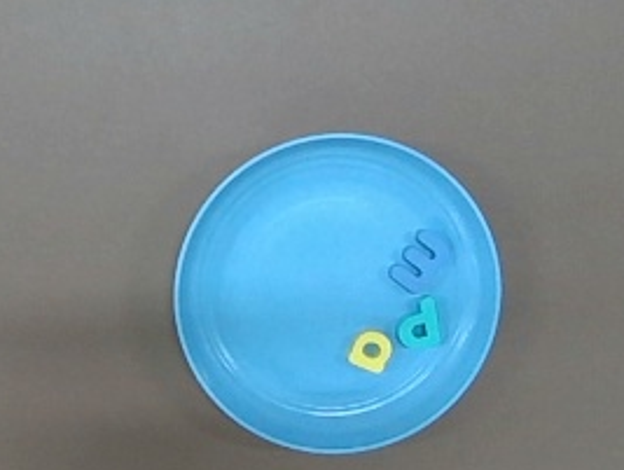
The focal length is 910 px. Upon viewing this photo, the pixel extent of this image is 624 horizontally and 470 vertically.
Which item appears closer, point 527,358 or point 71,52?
point 71,52

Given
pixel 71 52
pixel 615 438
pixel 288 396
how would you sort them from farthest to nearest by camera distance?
pixel 615 438 > pixel 288 396 > pixel 71 52

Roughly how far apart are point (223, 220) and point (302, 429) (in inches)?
5.53

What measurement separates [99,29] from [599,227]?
1.089 ft

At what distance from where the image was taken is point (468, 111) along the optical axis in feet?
1.871

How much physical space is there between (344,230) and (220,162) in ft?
0.285

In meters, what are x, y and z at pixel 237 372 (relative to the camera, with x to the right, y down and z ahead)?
(-0.048, 0.086, 0.564)

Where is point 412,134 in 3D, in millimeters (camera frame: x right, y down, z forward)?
(60, -61, 568)

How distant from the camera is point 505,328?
23.28 inches

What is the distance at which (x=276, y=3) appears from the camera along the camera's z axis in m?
0.548

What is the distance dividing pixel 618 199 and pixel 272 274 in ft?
0.722

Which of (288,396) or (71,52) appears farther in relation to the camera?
(288,396)

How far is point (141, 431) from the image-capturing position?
57.2 cm

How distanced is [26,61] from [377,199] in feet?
0.750

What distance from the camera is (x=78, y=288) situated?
556 mm

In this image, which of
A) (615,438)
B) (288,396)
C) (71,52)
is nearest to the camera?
(71,52)

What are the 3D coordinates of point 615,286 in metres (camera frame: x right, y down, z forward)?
(0.189, 0.033, 0.596)

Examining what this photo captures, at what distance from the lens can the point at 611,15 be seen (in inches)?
22.53

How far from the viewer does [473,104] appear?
0.570 metres

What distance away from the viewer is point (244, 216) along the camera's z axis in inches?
21.72

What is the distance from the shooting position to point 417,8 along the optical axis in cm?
55.8

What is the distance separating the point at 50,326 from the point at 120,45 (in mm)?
179
